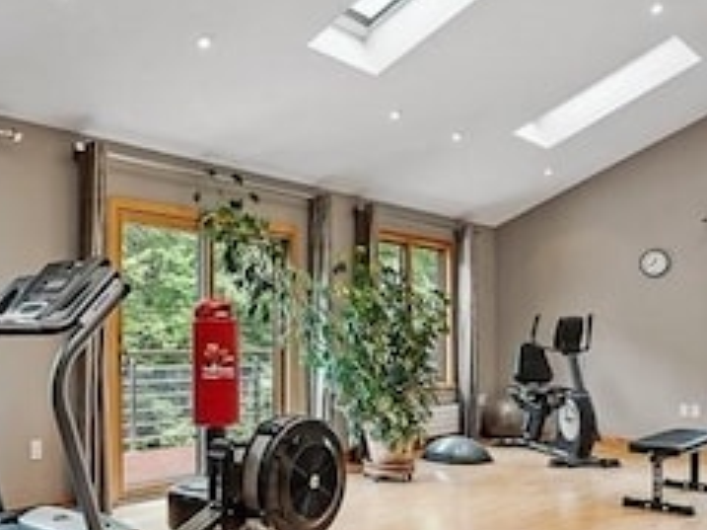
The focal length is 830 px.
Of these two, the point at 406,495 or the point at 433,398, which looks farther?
the point at 433,398

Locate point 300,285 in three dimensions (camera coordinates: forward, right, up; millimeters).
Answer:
(6948, -477, -196)

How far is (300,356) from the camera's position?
274 inches

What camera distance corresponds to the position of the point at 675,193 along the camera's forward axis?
8654 millimetres

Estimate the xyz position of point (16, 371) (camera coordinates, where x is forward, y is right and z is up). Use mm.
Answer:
(4761, -2061, -650)

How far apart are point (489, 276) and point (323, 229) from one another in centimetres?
297

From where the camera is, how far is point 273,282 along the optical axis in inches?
261

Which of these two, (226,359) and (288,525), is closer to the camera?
(288,525)

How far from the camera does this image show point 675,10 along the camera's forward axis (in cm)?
631

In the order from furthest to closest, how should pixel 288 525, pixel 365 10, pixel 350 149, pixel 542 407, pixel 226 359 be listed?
pixel 542 407
pixel 350 149
pixel 365 10
pixel 226 359
pixel 288 525

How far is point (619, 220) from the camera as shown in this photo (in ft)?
29.4

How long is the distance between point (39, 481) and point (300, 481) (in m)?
2.56

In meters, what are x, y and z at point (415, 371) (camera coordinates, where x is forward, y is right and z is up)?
(6.86, 0.48, -0.90)

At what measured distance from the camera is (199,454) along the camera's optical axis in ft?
19.3

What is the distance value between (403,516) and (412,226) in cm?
390

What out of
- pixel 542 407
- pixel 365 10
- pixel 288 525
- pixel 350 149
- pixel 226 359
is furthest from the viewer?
pixel 542 407

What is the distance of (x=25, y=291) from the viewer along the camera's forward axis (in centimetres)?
313

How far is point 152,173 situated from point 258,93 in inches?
40.5

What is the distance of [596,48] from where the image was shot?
649cm

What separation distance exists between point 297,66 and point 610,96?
3.52 metres

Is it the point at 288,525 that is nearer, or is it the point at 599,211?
the point at 288,525

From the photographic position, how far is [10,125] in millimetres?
4873

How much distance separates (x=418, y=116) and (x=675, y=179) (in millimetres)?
3331
